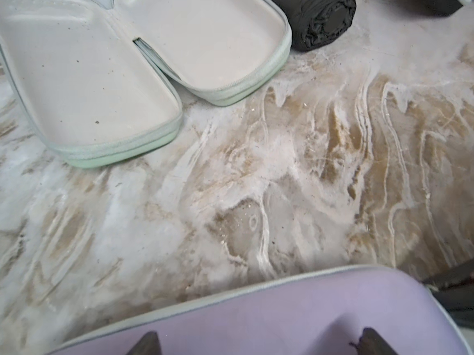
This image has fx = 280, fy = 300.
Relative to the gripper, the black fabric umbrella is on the right.
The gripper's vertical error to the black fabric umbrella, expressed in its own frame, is 11.1 cm up.
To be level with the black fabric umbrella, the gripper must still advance 18.1 cm.
